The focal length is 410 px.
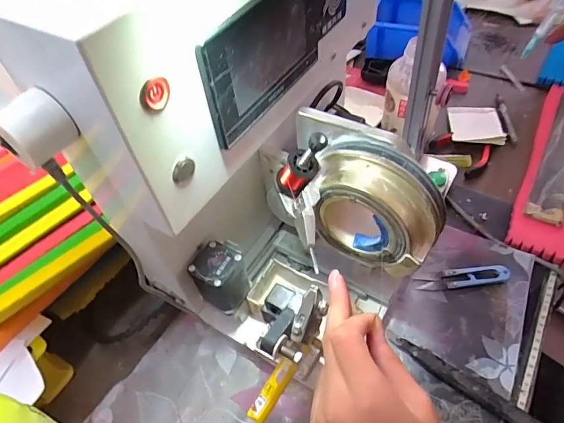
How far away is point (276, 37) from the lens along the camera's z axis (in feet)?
1.016

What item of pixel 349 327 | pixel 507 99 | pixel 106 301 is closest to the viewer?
pixel 349 327

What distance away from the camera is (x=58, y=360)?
43.5 cm

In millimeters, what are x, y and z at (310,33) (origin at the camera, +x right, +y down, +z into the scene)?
(25, -153, 349)

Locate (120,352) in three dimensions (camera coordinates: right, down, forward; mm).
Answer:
(-182, 159, 455)

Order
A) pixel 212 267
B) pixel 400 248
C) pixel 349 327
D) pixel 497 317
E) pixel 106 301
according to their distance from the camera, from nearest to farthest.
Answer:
1. pixel 349 327
2. pixel 400 248
3. pixel 212 267
4. pixel 497 317
5. pixel 106 301

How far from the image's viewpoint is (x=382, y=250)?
350 mm

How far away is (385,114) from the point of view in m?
0.584

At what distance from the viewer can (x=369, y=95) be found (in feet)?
2.221

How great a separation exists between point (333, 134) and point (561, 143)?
40.0 cm

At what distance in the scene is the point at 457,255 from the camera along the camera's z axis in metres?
0.488

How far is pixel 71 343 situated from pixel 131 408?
11.1 centimetres

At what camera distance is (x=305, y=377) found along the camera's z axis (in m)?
0.396

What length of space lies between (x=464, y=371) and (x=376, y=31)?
56.7 cm

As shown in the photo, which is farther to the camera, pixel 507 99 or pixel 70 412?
pixel 507 99

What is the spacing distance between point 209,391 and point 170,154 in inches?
10.73

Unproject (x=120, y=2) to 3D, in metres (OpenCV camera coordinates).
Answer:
(-0.082, -0.106, 0.206)

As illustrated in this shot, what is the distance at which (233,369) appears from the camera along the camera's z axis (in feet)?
1.418

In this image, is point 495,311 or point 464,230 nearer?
point 495,311

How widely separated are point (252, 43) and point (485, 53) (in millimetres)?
589

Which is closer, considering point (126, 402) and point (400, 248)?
point (400, 248)

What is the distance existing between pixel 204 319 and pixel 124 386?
106 mm

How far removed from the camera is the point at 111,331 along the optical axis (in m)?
0.472
